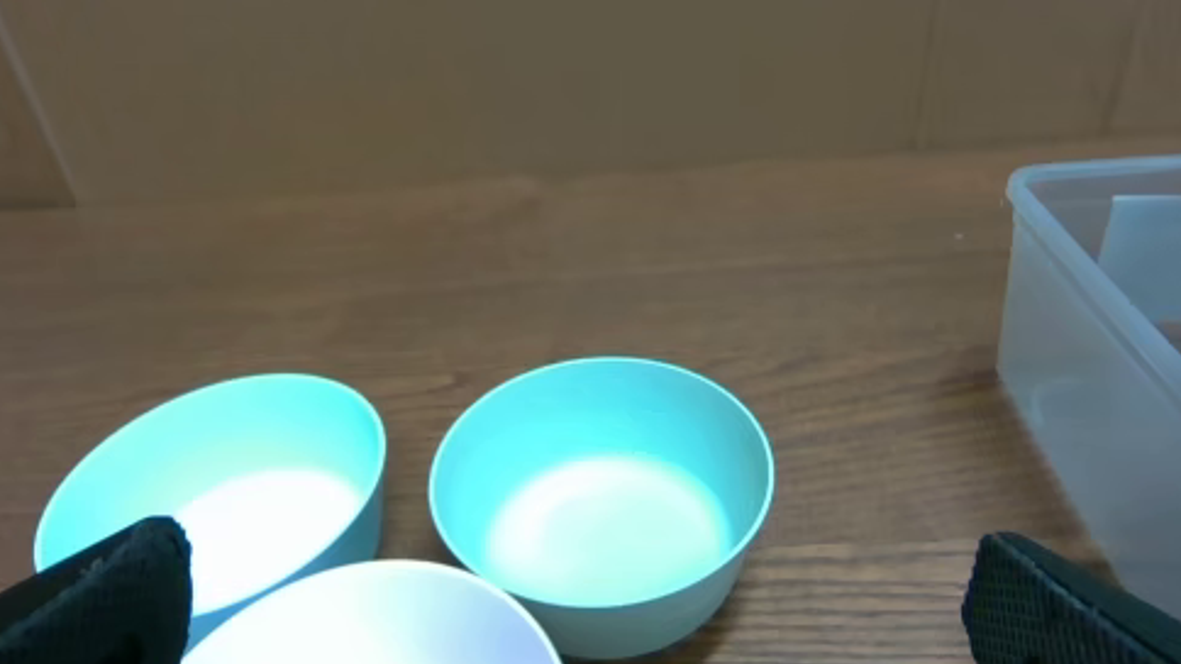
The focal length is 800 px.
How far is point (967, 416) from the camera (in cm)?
35.1
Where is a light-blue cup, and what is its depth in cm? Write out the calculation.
Position in the image: (601, 469)
Opposite edges: (497, 388), (726, 596)
Apparent size = sqrt((726 - 497)^2 + (596 - 388)^2) = 309 px
Actual size ≈ 11.7 cm
Distance = focal length * actual size / apparent size = 800 * 11.7 / 309 = 30.3 cm
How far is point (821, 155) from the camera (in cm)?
60.6
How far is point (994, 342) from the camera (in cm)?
39.5
